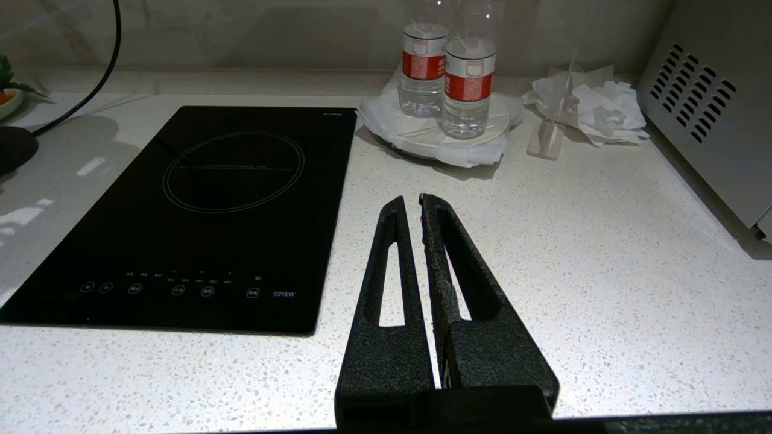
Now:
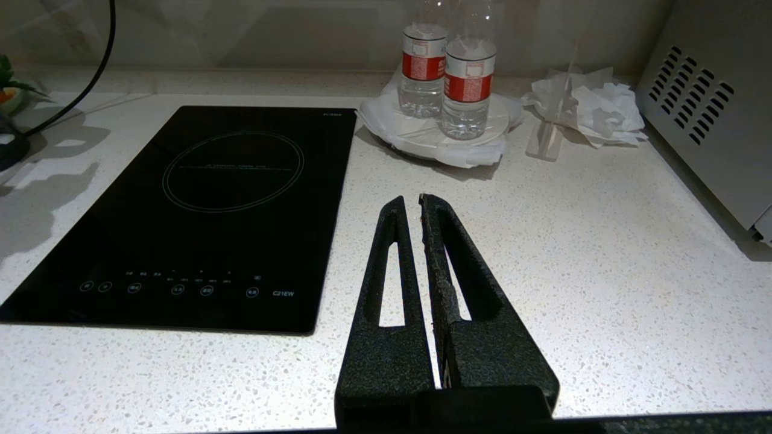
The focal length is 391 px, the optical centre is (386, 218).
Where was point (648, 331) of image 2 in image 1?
[649, 330]
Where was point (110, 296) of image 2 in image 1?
[110, 297]
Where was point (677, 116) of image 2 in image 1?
[678, 114]
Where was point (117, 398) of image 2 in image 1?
[118, 399]
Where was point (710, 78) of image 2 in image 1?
[712, 75]
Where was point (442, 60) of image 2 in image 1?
[443, 59]
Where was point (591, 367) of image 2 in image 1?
[593, 367]
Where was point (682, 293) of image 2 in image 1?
[684, 292]
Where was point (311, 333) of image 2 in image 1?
[312, 333]
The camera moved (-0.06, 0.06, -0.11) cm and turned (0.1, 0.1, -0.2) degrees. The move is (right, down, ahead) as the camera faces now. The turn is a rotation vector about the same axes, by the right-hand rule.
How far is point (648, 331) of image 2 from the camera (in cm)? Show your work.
Same point in image 1: (649, 330)
Lens distortion: small
With the camera's turn undone = (649, 330) rotated by (-0.1, -0.1, 0.2) degrees = (648, 332)
Disparity in y = 332 − 331 = 1 px, too small to triangulate
Depth by eye ≈ 36.7 cm
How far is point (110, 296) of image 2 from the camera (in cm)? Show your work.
Same point in image 1: (110, 297)
Lens distortion: small
With the camera's turn undone = (110, 297) rotated by (-0.1, -0.1, 0.2) degrees = (109, 297)
Disparity in x = 109 − 110 = -1 px, too small to triangulate
Depth by eye ≈ 38.7 cm
